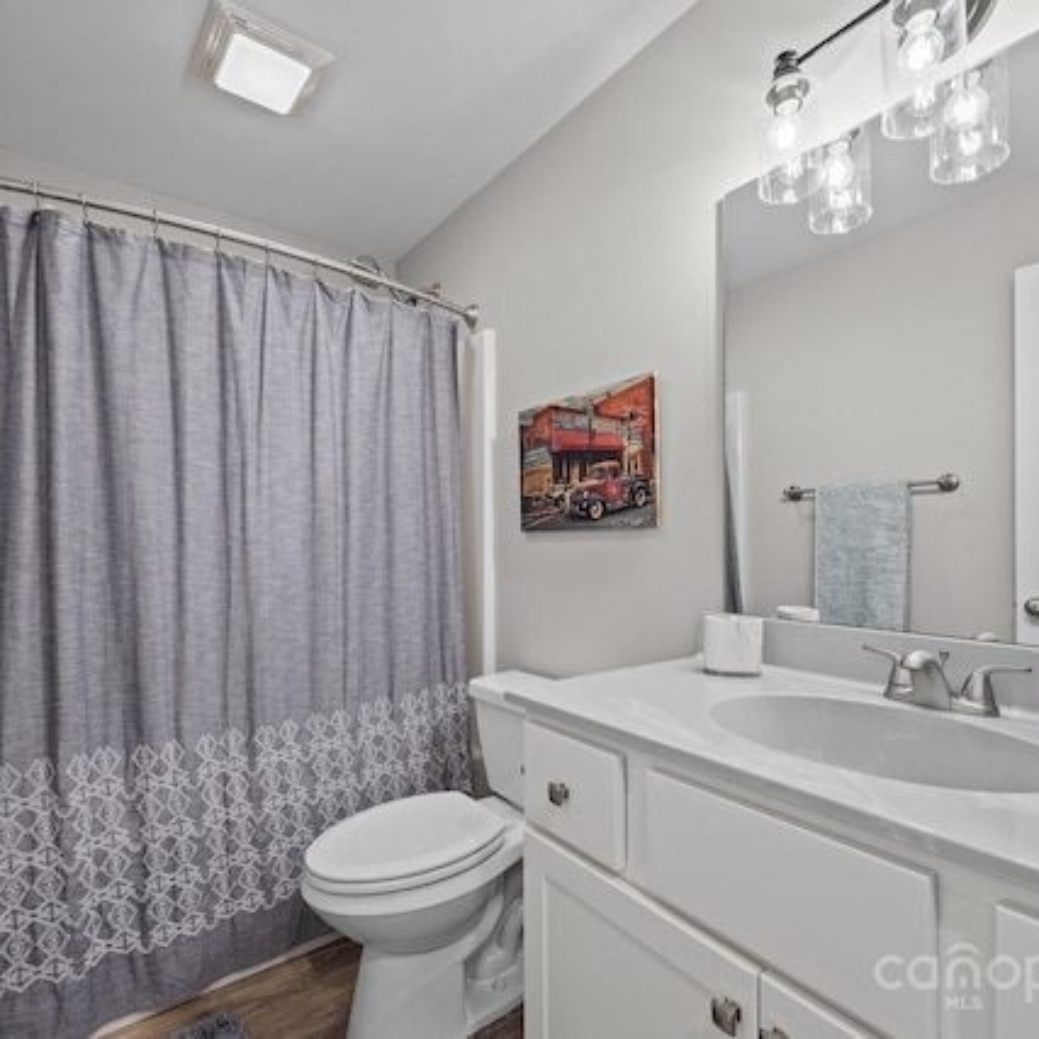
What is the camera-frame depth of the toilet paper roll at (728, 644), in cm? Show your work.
Opposite edges: (732, 613), (732, 676)
Actual size across the view ≈ 12.5 cm
Size in the image = 676 − 613 = 63 px
Focal length ≈ 600 px
Depth = focal length × actual size ÷ size in the image = 600 × 12.5 ÷ 63 = 119.0 cm
